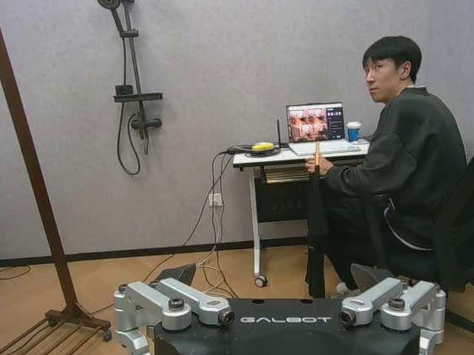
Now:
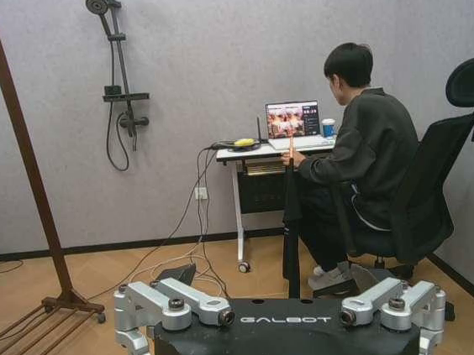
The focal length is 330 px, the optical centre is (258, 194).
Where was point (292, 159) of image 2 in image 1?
[318, 166]
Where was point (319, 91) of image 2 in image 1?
[344, 92]
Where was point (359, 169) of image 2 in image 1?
[396, 179]
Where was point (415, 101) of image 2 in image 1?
[451, 104]
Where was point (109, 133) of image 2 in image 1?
[120, 135]
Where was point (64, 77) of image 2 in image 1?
[74, 76]
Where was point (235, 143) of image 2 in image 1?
[253, 147]
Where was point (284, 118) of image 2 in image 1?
[306, 121]
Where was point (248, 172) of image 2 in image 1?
[267, 179]
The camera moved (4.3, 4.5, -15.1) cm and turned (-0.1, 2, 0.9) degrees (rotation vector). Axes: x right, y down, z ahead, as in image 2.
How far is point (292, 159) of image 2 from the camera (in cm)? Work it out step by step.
Match in image 1: (318, 166)
Lens distortion: small
Corrected for the turn = (318, 166) rotated by (0.1, -2, -0.9) degrees = (306, 165)
Disparity in x = 306 - 292 = 14 px
Pixels from centre = 306 - 258 = 48 px
Depth = (focal length * move right - pixels from centre * move ahead) / disparity = (330 * 4.3 - 48 * (-15.1)) / 14 = (1419 - (-724.8)) / 14 = 2143.8 / 14 = 153.1 cm
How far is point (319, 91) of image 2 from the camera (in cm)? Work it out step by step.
Match in image 1: (344, 92)
Lens distortion: small
Corrected for the turn = (344, 92) rotated by (0.1, -2, -0.9) degrees = (330, 91)
Disparity in x = 330 - 319 = 11 px
Pixels from centre = 330 - 258 = 72 px
Depth = (focal length * move right - pixels from centre * move ahead) / disparity = (330 * 4.3 - 72 * (-15.1)) / 11 = (1419 - (-1087.2)) / 11 = 2506.2 / 11 = 227.8 cm
